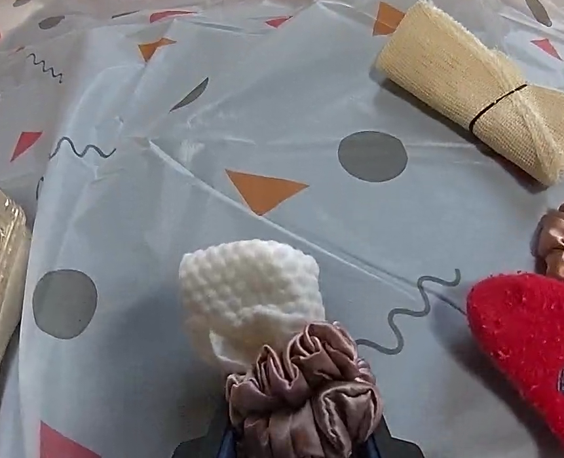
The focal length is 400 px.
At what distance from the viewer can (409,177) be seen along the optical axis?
16.7cm

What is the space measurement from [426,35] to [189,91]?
12.5 cm

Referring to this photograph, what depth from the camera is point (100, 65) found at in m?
0.23

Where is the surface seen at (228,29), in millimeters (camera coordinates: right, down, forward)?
(-36, -136, 247)

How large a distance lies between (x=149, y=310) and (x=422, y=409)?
0.343 feet

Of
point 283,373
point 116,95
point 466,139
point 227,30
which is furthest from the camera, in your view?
point 227,30

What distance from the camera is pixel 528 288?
0.358ft

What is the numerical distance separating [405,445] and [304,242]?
8.8cm

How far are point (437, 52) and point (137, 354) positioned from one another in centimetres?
18.6

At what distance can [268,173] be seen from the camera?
0.573ft

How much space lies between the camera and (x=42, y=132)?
0.717ft

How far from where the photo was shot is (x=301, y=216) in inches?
6.34

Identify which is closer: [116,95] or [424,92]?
[424,92]

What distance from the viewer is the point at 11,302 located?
13.5cm

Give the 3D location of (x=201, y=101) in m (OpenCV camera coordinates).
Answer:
(-0.041, -0.067, 0.200)

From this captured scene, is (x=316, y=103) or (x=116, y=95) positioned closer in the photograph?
(x=316, y=103)

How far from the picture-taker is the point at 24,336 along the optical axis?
0.13m

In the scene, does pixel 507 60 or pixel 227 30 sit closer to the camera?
pixel 507 60

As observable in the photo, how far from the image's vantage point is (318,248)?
152 millimetres

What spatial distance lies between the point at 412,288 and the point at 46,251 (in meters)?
0.15

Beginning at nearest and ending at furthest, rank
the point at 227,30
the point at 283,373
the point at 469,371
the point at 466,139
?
the point at 283,373
the point at 469,371
the point at 466,139
the point at 227,30

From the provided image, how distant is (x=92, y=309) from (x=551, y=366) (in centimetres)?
16.6

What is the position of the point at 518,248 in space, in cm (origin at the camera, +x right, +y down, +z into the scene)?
(9.5, 0.5, 14.3)
